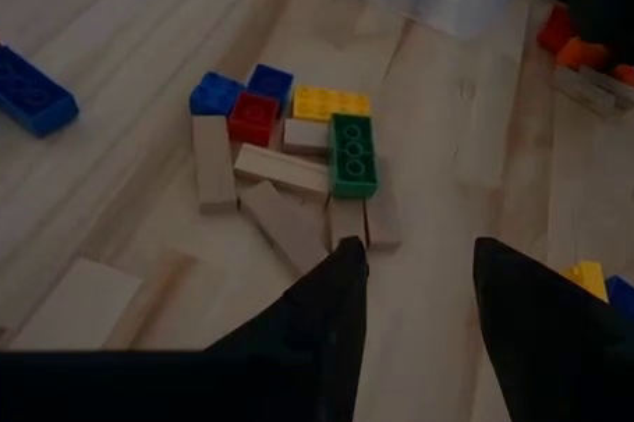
Which edge should a side-to-side scan start from, right or left, if the yellow brick at column 319, row 102 is meant to come after the square blue brick at column 211, row 100?
left

An instruction says 'move ___ from the dark green brick at column 354, row 173 to reach the square blue brick at column 211, row 100' in the camera's view. Which word would make it wrong, right or left?
right

